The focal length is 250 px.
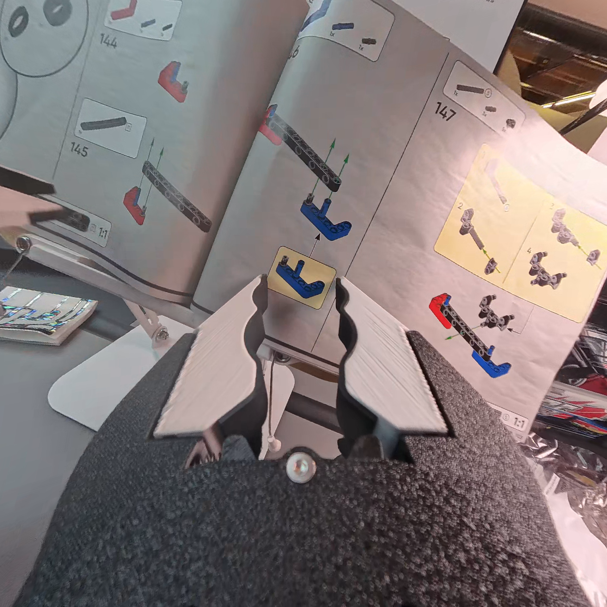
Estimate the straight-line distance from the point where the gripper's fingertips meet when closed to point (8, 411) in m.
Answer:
0.304

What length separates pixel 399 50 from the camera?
0.132 meters

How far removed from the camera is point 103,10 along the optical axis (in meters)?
0.151

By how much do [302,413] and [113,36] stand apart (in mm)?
356

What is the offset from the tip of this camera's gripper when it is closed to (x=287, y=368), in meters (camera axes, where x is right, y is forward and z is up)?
(-0.023, 0.208, -0.106)

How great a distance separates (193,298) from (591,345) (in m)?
0.380

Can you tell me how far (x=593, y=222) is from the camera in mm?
159

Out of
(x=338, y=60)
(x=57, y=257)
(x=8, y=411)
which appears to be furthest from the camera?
(x=8, y=411)

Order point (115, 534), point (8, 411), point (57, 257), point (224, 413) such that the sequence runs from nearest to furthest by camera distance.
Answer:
point (115, 534), point (224, 413), point (57, 257), point (8, 411)

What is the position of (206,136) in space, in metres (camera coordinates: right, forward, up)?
(-0.054, 0.143, 0.094)

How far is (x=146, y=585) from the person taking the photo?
38 millimetres

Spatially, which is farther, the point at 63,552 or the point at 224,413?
the point at 224,413

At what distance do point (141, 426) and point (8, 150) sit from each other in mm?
236

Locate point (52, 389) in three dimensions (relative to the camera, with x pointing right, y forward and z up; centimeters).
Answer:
(-25.1, 25.4, -8.6)

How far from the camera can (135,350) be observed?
0.315 m

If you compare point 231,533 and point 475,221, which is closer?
point 231,533

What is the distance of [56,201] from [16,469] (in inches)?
8.44

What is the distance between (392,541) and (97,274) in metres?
0.202

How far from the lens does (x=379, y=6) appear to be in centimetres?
12.8

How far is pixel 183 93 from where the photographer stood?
5.63 inches

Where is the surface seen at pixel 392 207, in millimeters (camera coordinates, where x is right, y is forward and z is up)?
(50, 143, 54)

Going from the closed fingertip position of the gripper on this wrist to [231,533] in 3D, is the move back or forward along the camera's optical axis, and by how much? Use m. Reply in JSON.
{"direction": "back", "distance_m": 0.110}

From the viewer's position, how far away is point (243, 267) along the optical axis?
150 millimetres

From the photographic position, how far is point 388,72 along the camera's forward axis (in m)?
0.133

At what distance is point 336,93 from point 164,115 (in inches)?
3.86

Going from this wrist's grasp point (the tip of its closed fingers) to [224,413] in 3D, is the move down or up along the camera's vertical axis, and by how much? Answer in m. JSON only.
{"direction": "down", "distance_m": 0.043}

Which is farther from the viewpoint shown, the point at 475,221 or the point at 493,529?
the point at 475,221
